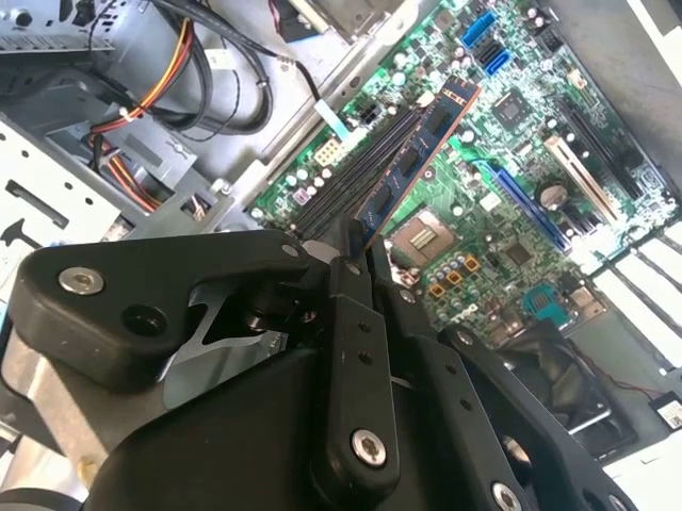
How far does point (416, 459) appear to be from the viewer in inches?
2.81

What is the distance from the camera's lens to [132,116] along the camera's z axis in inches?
10.46

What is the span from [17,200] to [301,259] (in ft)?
0.517

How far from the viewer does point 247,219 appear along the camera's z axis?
1.173 feet

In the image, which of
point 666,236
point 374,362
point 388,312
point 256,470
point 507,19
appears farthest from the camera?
point 666,236

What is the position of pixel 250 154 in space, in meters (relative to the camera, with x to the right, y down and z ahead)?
(-0.071, -0.080, 0.336)

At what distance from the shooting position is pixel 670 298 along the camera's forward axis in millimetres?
291

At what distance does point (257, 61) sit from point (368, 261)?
0.213 m

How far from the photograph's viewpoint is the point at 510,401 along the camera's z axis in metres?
0.096

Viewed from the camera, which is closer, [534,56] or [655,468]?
[655,468]

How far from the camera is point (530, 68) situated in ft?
0.934

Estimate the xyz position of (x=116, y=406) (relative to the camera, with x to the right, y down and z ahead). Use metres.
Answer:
(-0.035, 0.023, 0.065)

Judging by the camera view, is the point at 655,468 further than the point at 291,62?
No

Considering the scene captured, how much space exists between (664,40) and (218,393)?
178 millimetres

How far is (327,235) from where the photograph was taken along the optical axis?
0.342 meters

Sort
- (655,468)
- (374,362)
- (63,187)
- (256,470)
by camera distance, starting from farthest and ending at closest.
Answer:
(655,468) → (63,187) → (374,362) → (256,470)

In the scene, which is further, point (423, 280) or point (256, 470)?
point (423, 280)

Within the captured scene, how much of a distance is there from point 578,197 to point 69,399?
35.2 cm

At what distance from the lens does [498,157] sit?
1.029ft

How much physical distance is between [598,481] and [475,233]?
0.906ft

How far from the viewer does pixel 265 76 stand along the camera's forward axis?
0.298m

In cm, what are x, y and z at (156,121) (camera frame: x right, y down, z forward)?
(-11.9, -8.6, 27.0)

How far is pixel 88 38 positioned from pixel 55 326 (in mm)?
280
